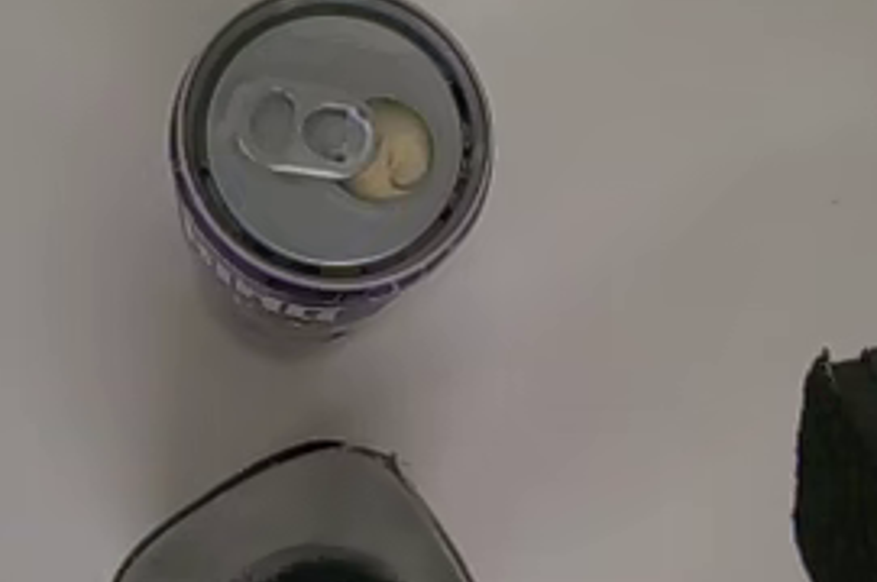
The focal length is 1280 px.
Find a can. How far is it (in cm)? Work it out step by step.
Position in the image: (328, 150)
Endpoints: (231, 25), (423, 281)
Apparent size = sqrt((423 - 231)^2 + (281 - 25)^2) = 320 px
Actual size ≈ 5.6 cm
Depth = focal length * actual size / apparent size = 1280 * 5.6 / 320 = 22.4 cm
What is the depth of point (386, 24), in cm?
22.5
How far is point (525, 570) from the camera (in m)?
0.371
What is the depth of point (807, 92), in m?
0.403
